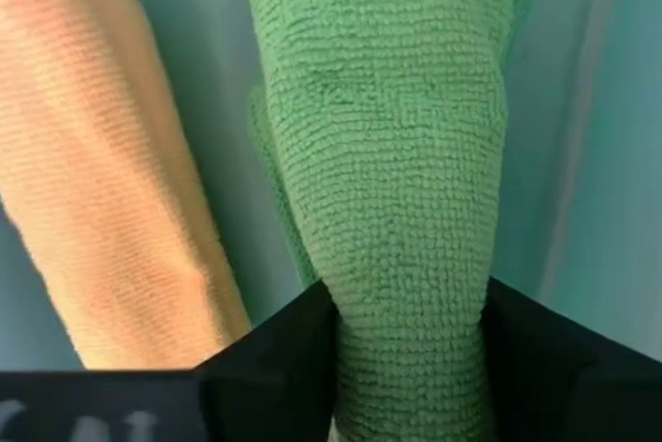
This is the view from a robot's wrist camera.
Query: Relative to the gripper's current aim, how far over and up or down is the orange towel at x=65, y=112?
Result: Adjust 0.081 meters to the left and 0.046 meters up.
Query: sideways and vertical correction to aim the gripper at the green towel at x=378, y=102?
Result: Move the gripper 0.007 meters to the left and 0.049 meters up.
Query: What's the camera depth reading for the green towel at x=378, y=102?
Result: Somewhere near 0.082 meters.
